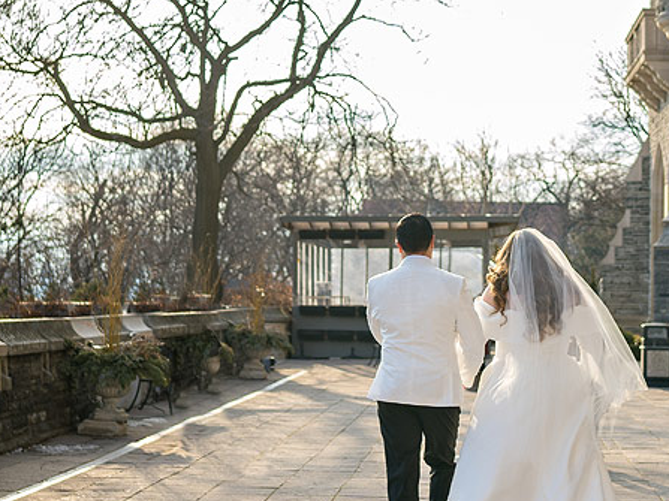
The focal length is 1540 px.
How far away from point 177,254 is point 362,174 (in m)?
10.7

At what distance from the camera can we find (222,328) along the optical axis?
23.8m

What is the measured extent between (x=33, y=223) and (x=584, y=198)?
3142cm

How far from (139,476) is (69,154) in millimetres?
25034

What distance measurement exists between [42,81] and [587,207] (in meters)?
34.1

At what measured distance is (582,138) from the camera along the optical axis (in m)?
57.2

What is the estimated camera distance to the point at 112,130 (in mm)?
30869

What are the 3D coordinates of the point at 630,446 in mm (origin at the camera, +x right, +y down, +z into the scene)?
(2696, 1780, 13973)

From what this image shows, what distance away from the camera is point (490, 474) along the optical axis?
714cm

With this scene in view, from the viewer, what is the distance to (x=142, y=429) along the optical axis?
16.0m

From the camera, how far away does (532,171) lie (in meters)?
65.9

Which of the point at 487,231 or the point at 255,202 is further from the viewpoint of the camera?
the point at 255,202

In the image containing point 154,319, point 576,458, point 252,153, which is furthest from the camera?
point 252,153

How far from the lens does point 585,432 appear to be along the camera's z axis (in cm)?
721

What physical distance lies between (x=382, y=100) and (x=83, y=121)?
6.01 m

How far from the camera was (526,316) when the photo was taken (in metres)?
7.39

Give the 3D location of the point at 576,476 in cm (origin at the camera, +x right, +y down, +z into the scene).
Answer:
(112, 104, 710)

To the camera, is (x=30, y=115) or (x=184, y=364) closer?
(x=184, y=364)

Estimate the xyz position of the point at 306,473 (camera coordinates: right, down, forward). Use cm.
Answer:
(-22, 174, 1218)

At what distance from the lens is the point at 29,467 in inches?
494

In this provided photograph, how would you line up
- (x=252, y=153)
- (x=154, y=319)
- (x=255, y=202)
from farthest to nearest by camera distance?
1. (x=255, y=202)
2. (x=252, y=153)
3. (x=154, y=319)

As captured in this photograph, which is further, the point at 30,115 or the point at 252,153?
the point at 252,153

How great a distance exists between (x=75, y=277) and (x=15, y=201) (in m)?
3.30
